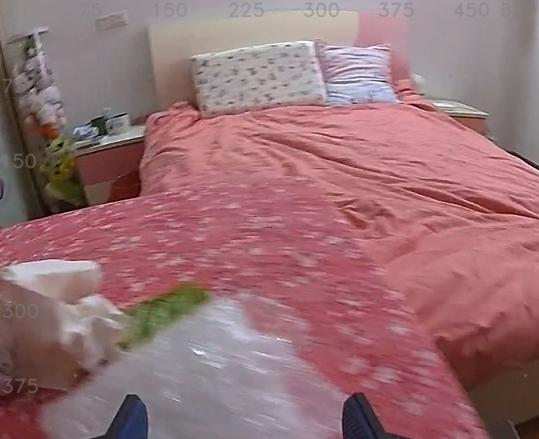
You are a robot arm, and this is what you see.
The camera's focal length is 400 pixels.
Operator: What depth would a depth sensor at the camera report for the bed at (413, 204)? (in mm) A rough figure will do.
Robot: 980 millimeters
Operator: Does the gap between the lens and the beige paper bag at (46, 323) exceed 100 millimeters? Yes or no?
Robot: yes
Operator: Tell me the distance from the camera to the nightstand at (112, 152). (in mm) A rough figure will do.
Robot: 1934 millimeters
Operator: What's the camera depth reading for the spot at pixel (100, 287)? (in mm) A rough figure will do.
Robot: 292 millimeters
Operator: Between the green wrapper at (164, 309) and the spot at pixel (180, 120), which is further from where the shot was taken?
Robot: the spot at pixel (180, 120)
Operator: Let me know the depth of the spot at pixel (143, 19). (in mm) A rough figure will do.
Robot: 2021 millimeters
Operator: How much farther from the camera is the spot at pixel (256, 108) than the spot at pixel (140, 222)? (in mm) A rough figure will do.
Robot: 1631 millimeters
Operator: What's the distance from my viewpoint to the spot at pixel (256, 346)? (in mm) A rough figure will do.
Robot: 157 millimeters
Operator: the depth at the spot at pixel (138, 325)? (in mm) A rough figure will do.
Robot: 243 millimeters
